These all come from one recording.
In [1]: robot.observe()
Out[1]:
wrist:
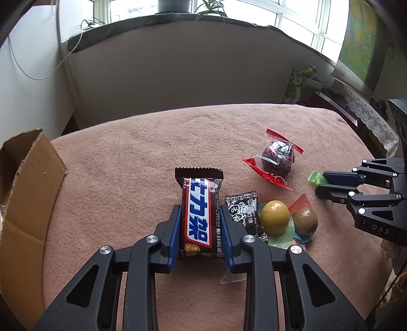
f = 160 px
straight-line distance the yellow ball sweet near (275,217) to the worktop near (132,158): 14.9 cm
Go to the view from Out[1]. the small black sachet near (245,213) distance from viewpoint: 11.5 cm
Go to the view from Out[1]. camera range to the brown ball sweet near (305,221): 10.8 cm
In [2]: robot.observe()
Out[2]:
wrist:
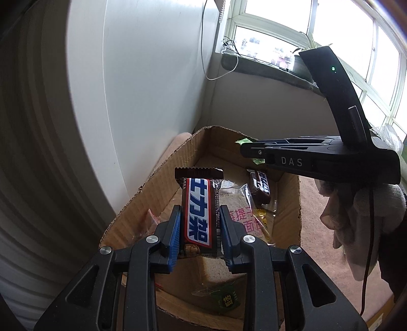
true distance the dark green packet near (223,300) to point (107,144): 17.9 cm
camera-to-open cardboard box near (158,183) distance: 17.5 cm
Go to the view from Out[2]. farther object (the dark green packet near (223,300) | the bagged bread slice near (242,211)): The bagged bread slice
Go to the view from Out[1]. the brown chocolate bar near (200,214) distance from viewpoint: 10.5 cm
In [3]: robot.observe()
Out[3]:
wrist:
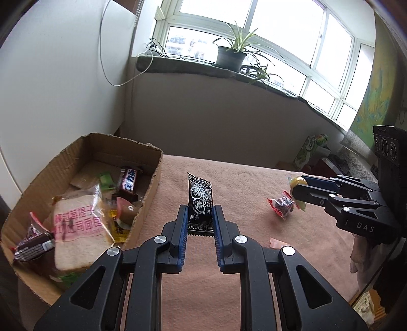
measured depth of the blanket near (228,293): 15.1 cm
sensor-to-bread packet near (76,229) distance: 12.8 cm
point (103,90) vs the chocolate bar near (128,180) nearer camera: The chocolate bar near (128,180)
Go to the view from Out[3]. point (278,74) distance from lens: 125.6 cm
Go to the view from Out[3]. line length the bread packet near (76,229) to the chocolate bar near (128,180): 11.2 cm
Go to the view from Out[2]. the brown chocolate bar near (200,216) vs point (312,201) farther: Point (312,201)
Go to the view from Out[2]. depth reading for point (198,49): 32.7 cm
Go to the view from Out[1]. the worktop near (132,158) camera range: 15.7 cm
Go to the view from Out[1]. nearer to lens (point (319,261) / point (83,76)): Point (319,261)
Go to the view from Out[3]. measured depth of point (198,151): 84.0 cm
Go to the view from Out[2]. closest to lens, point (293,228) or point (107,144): Point (107,144)
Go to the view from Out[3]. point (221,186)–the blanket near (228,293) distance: 19.6 cm
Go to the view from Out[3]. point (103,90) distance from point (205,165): 40.5 cm
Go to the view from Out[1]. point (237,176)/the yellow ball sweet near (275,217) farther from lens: Point (237,176)
